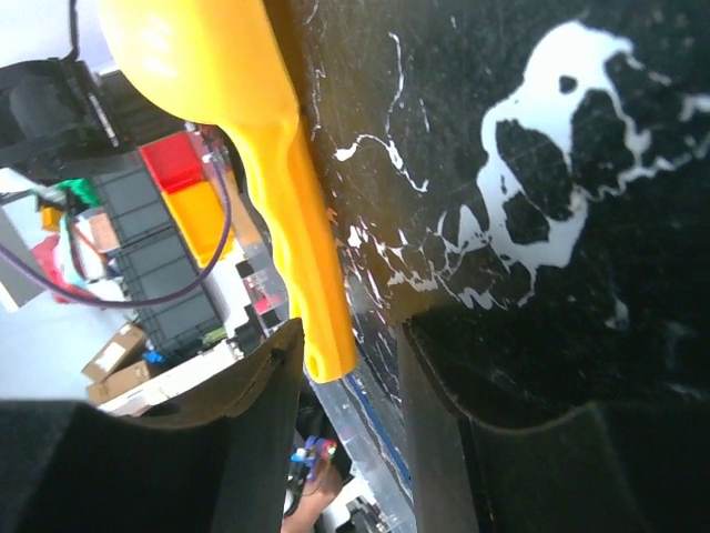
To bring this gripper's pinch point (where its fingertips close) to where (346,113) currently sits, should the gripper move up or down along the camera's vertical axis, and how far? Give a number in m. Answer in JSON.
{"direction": "up", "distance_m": 0.062}

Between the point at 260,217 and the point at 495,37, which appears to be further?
the point at 260,217

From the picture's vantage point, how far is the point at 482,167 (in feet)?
0.250

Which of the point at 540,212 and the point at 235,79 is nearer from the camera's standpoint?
the point at 540,212

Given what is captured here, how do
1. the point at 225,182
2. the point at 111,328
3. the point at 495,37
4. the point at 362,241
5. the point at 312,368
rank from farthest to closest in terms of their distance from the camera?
1. the point at 111,328
2. the point at 225,182
3. the point at 312,368
4. the point at 362,241
5. the point at 495,37

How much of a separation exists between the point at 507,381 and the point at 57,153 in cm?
36.1

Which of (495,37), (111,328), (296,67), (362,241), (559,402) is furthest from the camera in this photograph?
(111,328)

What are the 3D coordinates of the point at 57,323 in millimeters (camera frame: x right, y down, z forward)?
(-1760, 311, 2537)

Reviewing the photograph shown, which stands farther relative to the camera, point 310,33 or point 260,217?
point 260,217

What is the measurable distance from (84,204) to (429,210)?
296.1cm

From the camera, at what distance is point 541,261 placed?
73 millimetres

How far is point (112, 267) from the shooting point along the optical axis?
7.720ft

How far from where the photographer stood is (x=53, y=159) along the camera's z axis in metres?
0.326

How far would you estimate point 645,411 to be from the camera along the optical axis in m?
0.034

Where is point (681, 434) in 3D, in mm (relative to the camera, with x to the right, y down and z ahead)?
(25, 12, 33)

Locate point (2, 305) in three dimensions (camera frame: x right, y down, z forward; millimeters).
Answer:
(-2092, 207, 2549)

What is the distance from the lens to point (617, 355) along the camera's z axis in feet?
0.221

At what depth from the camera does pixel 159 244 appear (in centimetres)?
234.5

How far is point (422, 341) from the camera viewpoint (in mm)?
119

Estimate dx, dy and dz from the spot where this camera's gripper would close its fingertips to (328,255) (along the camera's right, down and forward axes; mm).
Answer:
(-9, -26, 21)

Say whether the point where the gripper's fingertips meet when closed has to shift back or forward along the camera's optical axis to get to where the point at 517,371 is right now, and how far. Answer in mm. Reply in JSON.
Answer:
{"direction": "back", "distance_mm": 51}

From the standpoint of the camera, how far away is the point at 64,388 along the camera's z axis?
243.3 cm

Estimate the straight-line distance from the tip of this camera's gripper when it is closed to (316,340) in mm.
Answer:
38

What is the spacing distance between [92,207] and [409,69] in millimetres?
2883

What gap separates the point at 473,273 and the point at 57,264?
9.159ft

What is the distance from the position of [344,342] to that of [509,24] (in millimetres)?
147

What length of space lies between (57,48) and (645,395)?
17.15 inches
